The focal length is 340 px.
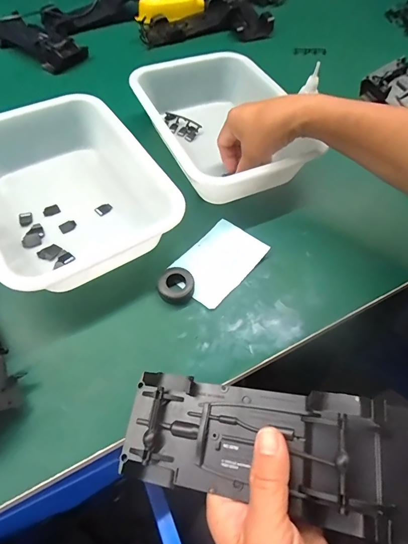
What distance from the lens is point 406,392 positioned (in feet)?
2.67

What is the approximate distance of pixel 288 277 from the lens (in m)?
0.37

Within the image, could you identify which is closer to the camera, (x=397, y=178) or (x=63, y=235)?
(x=397, y=178)

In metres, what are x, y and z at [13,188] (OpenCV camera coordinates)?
(-0.234, -0.102, 0.411)

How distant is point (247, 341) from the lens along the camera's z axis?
12.98 inches

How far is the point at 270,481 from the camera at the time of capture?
0.643 feet

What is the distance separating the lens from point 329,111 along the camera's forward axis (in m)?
0.33

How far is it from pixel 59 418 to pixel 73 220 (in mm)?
215

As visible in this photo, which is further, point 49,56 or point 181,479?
point 49,56

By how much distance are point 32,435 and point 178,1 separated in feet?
2.63

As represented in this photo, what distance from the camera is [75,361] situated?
0.31m

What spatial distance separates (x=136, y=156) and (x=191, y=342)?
0.22 meters

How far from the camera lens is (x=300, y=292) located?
0.36 m

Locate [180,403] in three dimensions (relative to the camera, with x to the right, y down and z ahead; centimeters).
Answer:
(-1.8, 9.9, 25.3)

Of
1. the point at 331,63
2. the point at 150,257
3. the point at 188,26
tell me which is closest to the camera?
the point at 150,257

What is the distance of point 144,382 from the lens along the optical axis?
0.27m

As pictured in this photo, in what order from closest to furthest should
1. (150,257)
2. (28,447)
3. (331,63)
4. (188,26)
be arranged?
(28,447), (150,257), (188,26), (331,63)

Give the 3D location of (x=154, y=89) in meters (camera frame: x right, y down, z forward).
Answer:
(-0.072, -0.266, 0.489)

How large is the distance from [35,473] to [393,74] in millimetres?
630

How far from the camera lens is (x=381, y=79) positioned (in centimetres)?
47.6

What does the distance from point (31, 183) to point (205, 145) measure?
23.6 cm

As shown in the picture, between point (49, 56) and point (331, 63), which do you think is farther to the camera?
point (331, 63)

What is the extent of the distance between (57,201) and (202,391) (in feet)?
0.97
